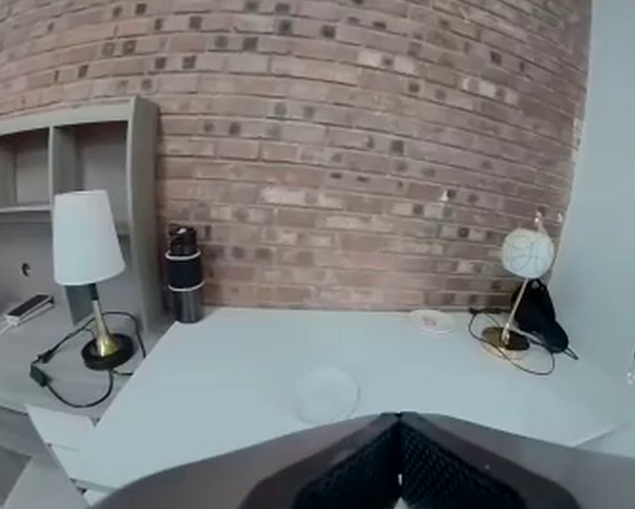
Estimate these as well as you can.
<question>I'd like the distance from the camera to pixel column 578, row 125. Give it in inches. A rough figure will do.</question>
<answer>Maybe 28 inches.</answer>
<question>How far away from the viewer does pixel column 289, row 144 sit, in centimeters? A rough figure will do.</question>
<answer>The depth is 78 centimeters.</answer>
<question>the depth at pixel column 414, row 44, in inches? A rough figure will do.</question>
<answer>27 inches.</answer>
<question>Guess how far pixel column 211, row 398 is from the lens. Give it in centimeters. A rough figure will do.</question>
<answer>Roughly 52 centimeters.</answer>
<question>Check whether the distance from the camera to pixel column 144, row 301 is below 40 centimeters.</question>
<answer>no</answer>
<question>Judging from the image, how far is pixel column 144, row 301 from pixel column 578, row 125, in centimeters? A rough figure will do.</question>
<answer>~151 centimeters</answer>
